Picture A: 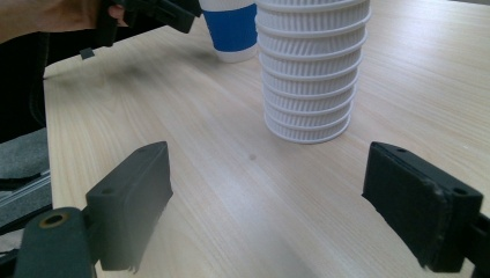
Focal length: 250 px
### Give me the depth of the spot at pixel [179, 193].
18.9 cm.

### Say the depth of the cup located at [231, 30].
It's 30.6 cm away.

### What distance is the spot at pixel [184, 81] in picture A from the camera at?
Estimated at 31.7 cm.

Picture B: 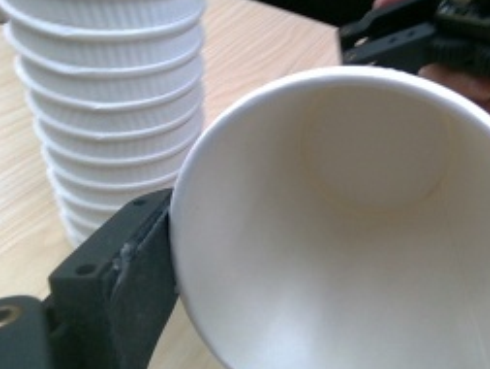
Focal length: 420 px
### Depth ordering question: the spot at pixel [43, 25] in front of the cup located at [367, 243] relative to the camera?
no

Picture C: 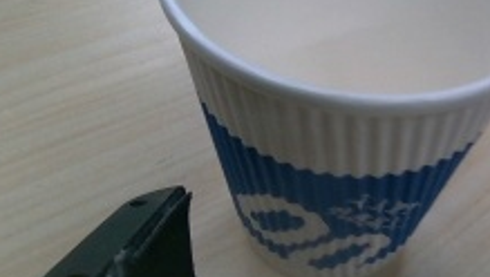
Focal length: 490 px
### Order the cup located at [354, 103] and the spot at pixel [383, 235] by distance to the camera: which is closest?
The cup located at [354, 103] is in front.

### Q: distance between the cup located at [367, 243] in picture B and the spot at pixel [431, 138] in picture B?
3.8 cm or so.

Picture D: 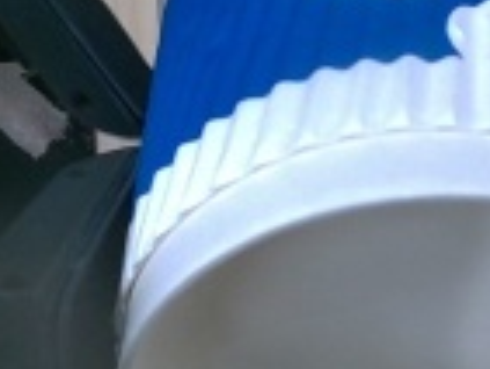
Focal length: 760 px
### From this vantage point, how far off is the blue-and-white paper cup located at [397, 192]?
5.5 cm from the camera.

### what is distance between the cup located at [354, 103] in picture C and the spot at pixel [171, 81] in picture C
approx 14.5 cm

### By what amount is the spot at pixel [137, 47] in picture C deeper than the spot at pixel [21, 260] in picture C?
The spot at pixel [137, 47] in picture C is 6.4 cm farther back.

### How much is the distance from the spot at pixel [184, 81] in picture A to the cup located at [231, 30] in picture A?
8.6 cm

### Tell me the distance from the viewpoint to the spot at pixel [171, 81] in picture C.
Around 21.2 cm.

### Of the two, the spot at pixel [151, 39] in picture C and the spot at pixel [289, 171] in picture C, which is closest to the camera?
The spot at pixel [289, 171] in picture C is nearer.

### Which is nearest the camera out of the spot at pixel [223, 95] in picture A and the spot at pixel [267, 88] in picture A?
The spot at pixel [267, 88] in picture A is closest.

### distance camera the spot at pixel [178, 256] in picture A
Roughly 15.4 cm.

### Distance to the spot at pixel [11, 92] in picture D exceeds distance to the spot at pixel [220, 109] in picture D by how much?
Roughly 25.6 cm farther from the camera.

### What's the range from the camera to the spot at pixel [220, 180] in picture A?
19.3 cm.

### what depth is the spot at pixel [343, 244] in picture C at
I'd say 12.0 cm.

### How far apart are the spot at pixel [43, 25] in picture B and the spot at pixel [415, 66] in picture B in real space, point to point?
I'd say 16.4 cm.

